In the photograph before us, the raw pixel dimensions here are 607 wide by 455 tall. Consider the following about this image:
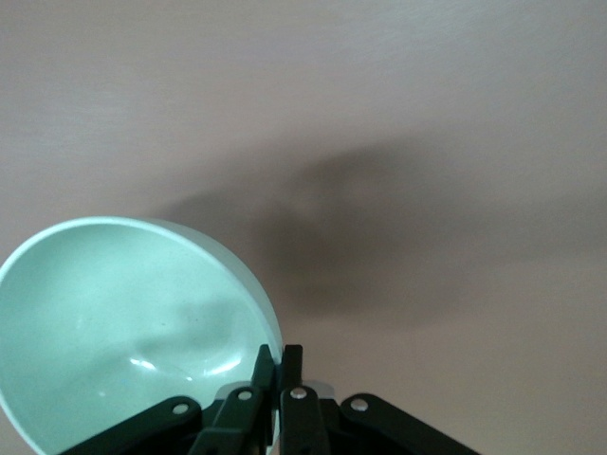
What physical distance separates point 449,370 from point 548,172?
6.17 inches

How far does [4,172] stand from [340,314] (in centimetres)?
28.0

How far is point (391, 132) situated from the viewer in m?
0.220

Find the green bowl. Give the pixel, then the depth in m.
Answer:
(123, 323), 0.204 m

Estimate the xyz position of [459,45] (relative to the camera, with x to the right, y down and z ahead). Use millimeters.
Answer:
(83, -99, 197)

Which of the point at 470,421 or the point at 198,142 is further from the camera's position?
the point at 470,421

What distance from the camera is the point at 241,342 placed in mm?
201

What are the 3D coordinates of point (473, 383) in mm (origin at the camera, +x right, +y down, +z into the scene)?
(126, 116, 274)

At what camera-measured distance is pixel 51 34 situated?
23.4cm

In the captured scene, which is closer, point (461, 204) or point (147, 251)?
point (147, 251)

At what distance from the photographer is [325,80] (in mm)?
215

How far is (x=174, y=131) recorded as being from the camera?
0.244m

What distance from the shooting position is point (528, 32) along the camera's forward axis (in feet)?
0.622

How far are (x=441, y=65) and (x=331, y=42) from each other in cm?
6.3

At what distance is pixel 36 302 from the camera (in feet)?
0.570

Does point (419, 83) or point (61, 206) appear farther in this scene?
point (61, 206)

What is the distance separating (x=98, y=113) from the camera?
24.9 cm

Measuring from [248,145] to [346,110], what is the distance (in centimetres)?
6.6
